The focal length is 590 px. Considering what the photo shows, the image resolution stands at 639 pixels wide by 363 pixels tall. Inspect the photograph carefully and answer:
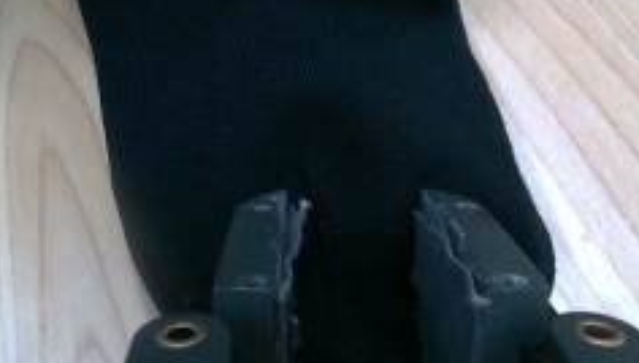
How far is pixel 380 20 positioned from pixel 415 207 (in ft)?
0.15

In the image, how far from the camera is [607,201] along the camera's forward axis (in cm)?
11.8

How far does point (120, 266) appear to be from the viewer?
124 mm

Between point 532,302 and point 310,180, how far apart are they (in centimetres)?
4.2

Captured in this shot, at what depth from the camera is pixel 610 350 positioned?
0.213 feet

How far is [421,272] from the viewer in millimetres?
91

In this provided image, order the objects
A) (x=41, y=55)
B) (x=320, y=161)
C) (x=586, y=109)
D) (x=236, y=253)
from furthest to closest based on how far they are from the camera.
(x=41, y=55), (x=586, y=109), (x=320, y=161), (x=236, y=253)

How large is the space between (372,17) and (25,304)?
95mm

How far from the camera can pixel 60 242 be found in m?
0.13

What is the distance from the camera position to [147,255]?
0.10 metres

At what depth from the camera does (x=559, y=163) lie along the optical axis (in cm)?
12.3

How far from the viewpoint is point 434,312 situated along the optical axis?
0.09m

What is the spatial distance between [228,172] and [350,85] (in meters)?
0.03

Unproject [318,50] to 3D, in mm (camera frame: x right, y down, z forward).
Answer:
(0, -27, 125)

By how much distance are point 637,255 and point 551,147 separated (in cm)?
2.8

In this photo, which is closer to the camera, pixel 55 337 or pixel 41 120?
pixel 55 337

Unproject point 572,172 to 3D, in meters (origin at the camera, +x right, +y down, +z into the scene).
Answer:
(0.052, -0.002, 0.122)

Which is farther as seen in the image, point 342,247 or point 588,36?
point 588,36

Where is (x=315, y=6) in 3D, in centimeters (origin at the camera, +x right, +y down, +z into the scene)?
(-0.1, -3.6, 12.5)

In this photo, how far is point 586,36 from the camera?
5.42 inches

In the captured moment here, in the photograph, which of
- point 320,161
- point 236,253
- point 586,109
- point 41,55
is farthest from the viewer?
point 41,55

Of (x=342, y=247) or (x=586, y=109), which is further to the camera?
(x=586, y=109)

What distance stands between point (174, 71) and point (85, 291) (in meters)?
0.05
